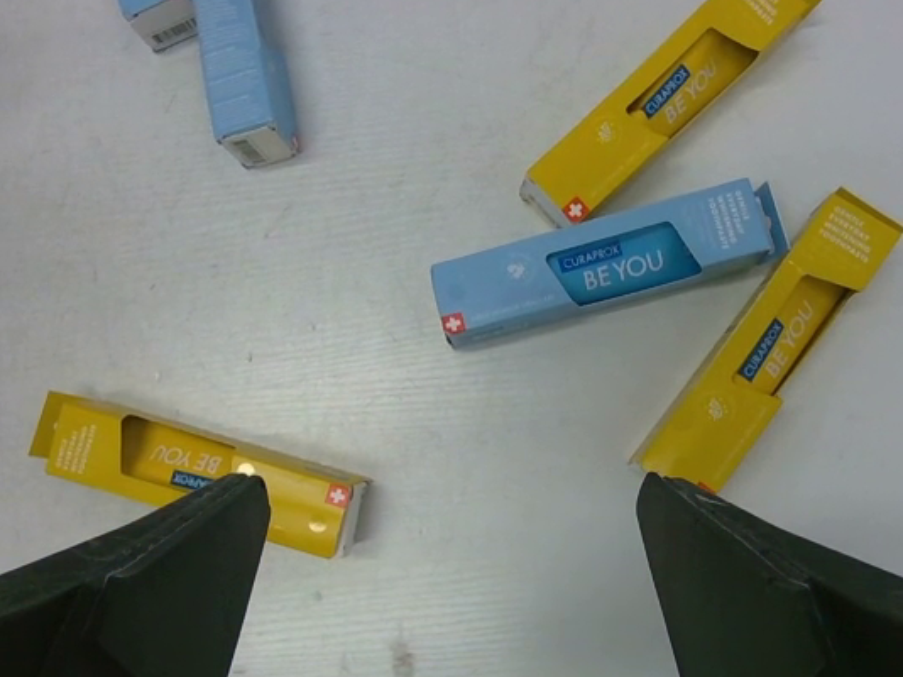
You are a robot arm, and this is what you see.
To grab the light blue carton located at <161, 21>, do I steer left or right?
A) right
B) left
B)
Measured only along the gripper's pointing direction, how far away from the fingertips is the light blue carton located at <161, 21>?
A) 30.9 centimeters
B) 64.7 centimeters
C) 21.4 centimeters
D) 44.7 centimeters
A)
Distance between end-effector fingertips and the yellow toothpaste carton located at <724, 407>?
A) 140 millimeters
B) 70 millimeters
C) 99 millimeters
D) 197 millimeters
D)
